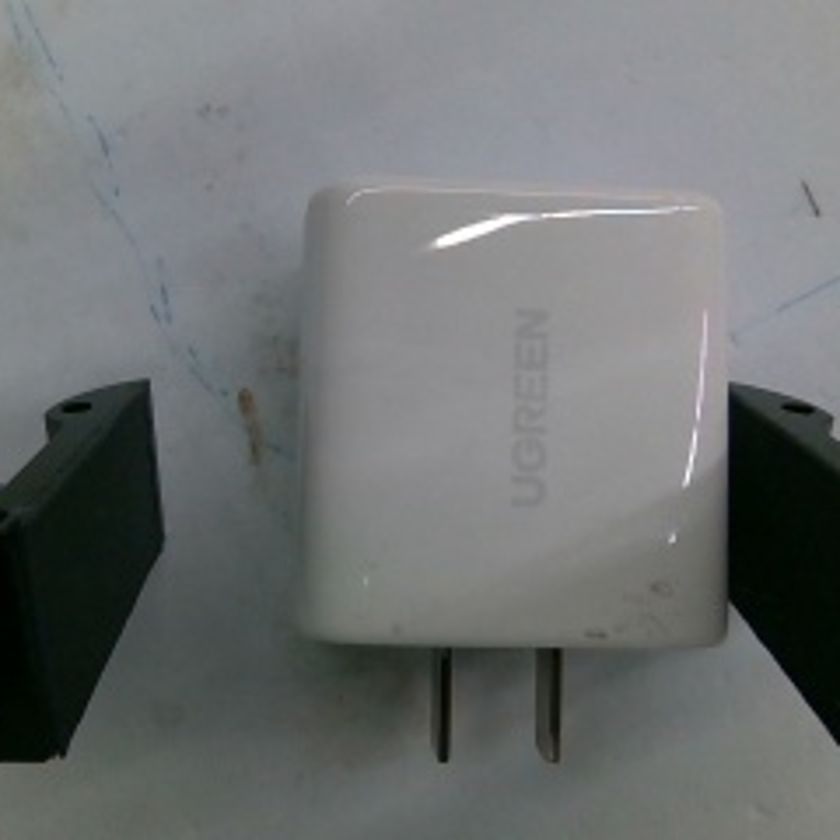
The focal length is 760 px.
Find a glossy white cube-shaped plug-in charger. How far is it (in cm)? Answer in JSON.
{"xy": [512, 390], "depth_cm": 8.1}
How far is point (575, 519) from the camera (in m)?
0.08
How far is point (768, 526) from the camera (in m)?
0.08
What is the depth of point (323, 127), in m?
0.11
